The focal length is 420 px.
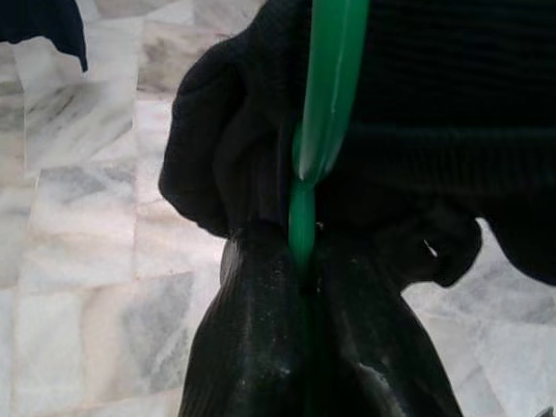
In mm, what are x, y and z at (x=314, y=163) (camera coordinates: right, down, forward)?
(6, -8, 73)

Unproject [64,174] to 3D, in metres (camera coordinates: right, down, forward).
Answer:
(-0.558, -0.089, 1.080)

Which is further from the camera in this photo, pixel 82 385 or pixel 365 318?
pixel 82 385

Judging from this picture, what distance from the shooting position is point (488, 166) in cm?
6.8

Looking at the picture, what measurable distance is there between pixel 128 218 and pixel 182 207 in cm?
92.4

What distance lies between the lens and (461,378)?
853 mm

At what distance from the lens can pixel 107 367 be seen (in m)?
0.841

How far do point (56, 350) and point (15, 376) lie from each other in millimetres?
90

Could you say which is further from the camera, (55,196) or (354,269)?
(55,196)

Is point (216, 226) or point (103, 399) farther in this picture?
point (103, 399)

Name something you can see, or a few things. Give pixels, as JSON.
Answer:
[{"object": "green hanger", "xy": [326, 88]}]

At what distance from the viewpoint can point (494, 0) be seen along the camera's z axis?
61 millimetres

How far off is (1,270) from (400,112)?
1.103m

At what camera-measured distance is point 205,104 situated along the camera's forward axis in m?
0.108

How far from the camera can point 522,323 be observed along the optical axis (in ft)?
2.966

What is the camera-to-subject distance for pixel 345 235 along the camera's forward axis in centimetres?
8.2

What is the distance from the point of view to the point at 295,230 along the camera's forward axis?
0.272ft

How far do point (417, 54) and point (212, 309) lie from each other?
52 millimetres
